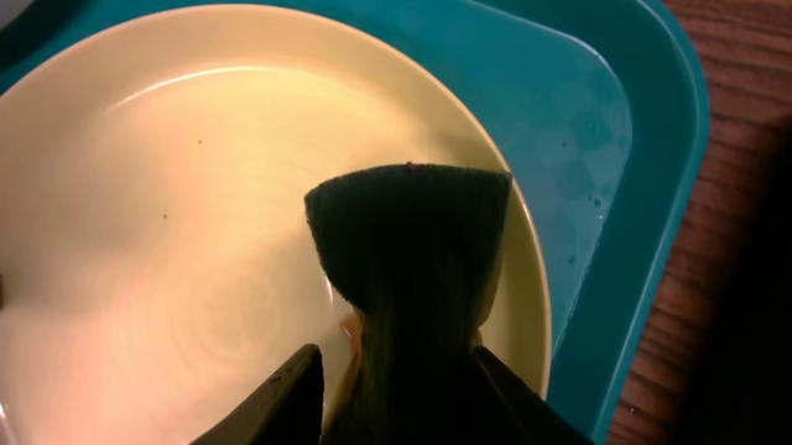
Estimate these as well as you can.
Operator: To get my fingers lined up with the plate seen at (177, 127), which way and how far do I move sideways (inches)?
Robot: Left: 2.9 in
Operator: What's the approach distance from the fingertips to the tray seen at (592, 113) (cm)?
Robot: 6.6 cm
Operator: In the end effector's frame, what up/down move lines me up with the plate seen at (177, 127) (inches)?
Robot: Up: 1.7 in
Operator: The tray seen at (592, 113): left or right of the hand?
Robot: Right
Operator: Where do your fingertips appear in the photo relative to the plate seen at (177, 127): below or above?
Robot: Below
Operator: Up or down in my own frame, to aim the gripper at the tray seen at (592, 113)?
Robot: Up
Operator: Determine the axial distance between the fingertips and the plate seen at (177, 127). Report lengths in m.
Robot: 0.066 m
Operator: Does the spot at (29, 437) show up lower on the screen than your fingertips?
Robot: Yes
